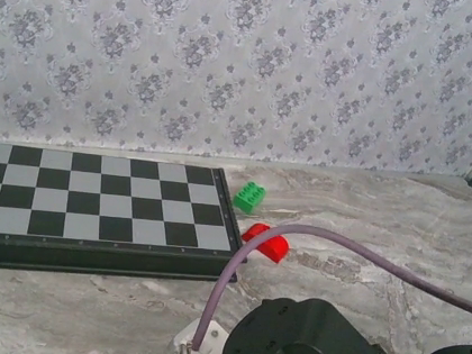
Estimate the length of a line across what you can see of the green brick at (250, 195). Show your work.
Real size ≈ 4.7 cm
Edge pixels: (239, 208), (259, 186)
Size in pixels = √((259 − 239)² + (208 − 186)²) = 30 px
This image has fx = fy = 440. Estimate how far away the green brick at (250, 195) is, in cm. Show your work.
Depth = focal length × real size ÷ size in pixels = 440 × 4.7 ÷ 30 = 68.9 cm
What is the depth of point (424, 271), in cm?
65.7
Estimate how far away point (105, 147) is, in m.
0.721
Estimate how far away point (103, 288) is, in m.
0.513
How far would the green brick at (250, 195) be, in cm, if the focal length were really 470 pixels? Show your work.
Depth = focal length × real size ÷ size in pixels = 470 × 4.7 ÷ 30 = 73.6 cm
